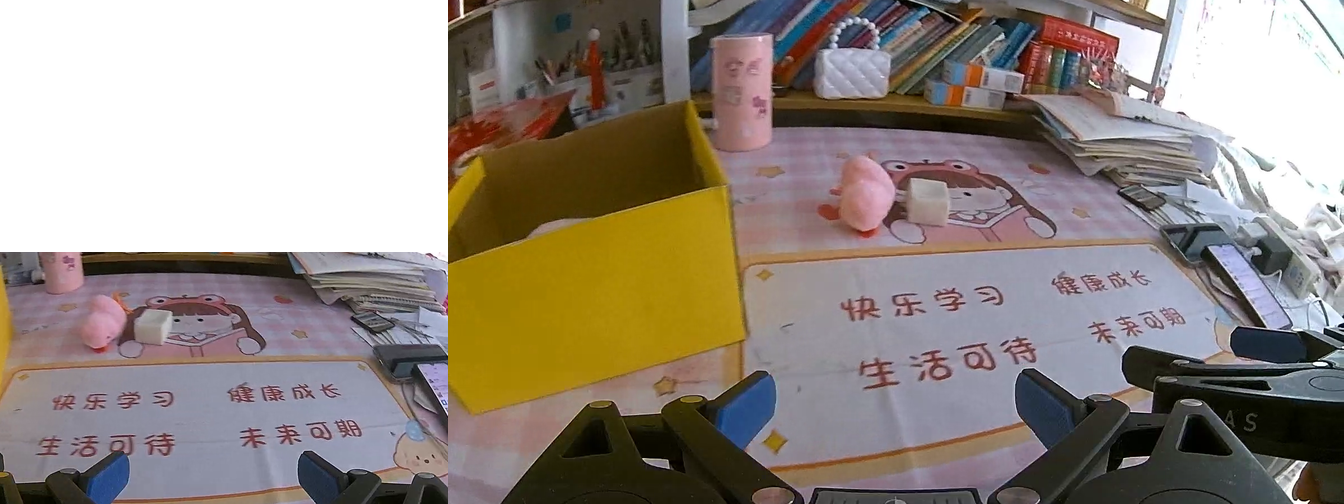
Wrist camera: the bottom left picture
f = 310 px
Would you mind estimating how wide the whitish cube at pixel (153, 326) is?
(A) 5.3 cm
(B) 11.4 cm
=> A
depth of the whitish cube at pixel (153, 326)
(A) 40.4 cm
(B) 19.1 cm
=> A
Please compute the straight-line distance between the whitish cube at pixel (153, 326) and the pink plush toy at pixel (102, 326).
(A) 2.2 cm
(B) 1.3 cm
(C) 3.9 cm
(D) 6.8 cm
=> D
